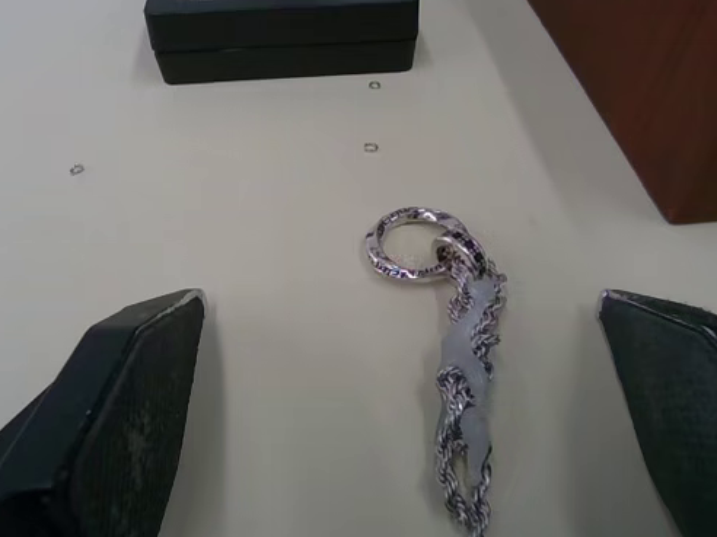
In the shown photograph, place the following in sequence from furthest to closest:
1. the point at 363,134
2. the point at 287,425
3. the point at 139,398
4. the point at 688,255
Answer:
the point at 363,134 > the point at 688,255 > the point at 287,425 > the point at 139,398

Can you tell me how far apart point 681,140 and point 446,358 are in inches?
2.57

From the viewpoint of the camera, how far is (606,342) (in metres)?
0.101

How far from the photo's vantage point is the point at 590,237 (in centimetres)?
11.5

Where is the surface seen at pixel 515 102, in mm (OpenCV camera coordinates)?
(39, -42, 144)

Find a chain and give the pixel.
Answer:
(462, 344)

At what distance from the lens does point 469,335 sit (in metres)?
0.101

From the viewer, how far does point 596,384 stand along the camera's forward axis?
0.313 ft

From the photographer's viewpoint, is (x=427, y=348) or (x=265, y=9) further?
(x=265, y=9)

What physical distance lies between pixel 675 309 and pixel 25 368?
10.3 cm

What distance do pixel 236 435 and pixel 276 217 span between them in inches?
1.82

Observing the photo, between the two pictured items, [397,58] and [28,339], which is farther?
[397,58]

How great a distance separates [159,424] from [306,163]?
0.069m

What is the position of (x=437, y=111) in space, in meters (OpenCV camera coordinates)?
(0.020, -0.039, 0.141)

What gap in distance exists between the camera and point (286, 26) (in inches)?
5.65

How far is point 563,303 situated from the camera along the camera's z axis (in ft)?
0.345

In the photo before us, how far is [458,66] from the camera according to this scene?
15.4 centimetres

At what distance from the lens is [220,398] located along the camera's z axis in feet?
0.307
